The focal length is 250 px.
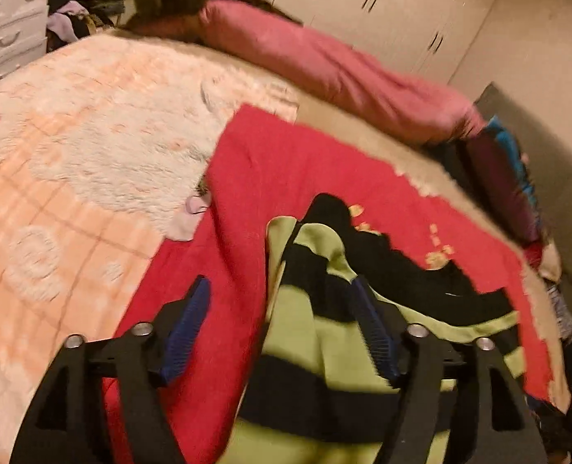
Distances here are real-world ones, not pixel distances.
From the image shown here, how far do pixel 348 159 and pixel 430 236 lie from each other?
0.179 metres

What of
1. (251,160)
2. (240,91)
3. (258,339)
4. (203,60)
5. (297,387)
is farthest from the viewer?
(203,60)

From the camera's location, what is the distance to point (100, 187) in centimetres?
19.1

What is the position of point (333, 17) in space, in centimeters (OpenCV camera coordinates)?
(45.3, -192.5, 164.6)

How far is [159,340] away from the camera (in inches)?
2.76

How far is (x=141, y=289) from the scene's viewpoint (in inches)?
6.10

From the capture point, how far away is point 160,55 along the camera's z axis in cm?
43.8

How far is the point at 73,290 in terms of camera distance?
133 millimetres

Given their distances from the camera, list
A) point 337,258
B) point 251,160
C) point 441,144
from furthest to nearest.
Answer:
point 441,144 > point 251,160 > point 337,258

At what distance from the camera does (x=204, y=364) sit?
0.464 feet

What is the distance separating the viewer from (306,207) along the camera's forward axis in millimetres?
269

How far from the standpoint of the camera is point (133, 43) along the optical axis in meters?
0.449

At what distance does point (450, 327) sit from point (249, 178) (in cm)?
27.3

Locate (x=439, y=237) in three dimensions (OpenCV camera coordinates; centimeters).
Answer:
(26.0, 1.2, 37.2)

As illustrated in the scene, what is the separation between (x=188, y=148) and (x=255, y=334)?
219 millimetres

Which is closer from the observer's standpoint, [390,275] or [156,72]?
[390,275]

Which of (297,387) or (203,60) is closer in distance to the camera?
(297,387)

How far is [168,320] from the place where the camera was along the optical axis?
79 mm

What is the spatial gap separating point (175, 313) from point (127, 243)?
0.128 metres

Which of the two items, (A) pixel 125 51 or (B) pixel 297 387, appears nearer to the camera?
(B) pixel 297 387

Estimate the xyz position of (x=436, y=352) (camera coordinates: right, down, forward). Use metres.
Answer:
(0.047, 0.038, 0.063)

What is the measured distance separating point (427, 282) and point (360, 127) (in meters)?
0.458

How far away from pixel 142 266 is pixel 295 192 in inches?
6.79
